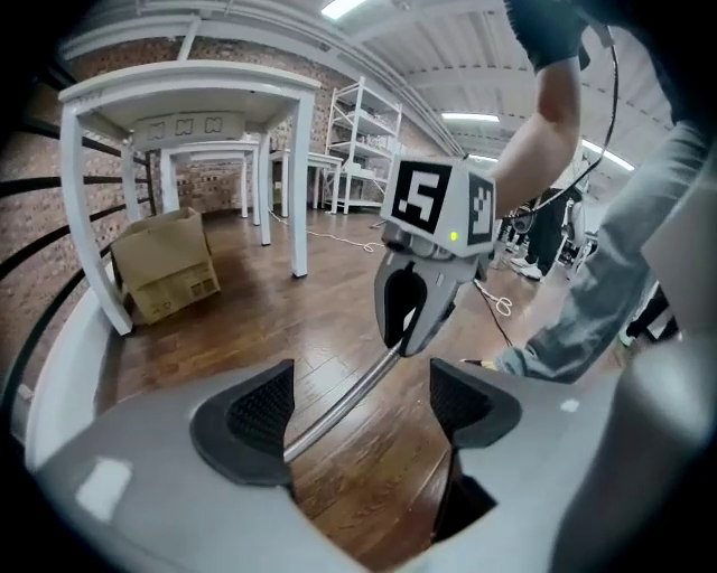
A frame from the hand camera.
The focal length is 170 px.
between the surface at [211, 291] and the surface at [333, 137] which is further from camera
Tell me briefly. Probably the surface at [333, 137].
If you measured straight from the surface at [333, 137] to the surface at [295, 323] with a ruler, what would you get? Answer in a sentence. It's about 2975 millimetres.
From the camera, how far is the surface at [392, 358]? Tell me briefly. Depth: 170 millimetres.
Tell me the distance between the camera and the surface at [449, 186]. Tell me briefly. Around 101 millimetres.
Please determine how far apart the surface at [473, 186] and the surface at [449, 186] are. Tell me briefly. Close to 17 millimetres.
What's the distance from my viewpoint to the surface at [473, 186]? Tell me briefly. About 97 millimetres.
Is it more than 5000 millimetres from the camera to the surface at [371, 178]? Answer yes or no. No.
